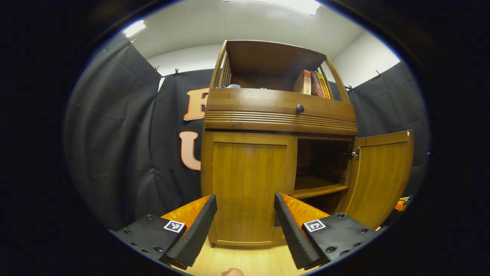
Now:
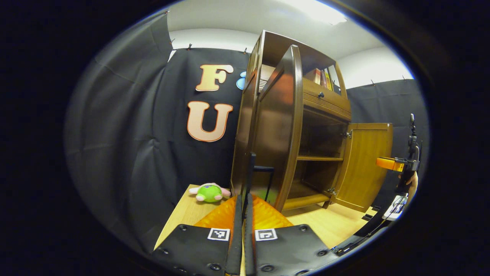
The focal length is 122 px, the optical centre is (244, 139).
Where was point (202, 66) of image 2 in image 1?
[188, 93]
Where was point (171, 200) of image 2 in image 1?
hidden
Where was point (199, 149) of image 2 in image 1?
[194, 177]
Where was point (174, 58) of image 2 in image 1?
[164, 86]
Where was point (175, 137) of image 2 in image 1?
[174, 166]
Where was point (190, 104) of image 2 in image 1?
[181, 135]
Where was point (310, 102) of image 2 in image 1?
[283, 124]
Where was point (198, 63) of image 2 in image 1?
[185, 89]
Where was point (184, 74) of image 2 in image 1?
[174, 103]
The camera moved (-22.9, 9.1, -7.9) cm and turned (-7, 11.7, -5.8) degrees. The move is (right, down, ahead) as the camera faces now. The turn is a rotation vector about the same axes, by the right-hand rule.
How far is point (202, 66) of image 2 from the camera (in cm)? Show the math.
In image 1: (188, 93)
Lens distortion: too large to triangulate
Estimated depth ≈ 80.9 cm
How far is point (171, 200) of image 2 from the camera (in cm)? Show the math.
In image 1: hidden, so can't triangulate
Estimated depth ≈ 75.4 cm
